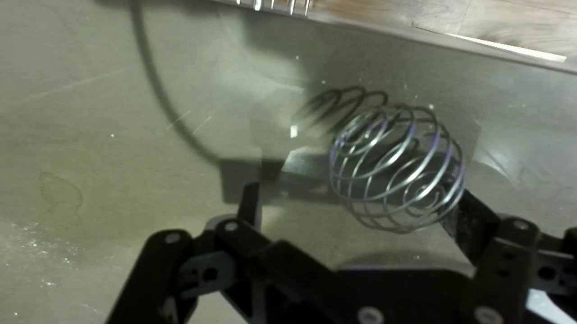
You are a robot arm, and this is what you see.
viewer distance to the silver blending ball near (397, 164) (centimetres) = 16.4
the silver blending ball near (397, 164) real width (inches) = 2.5
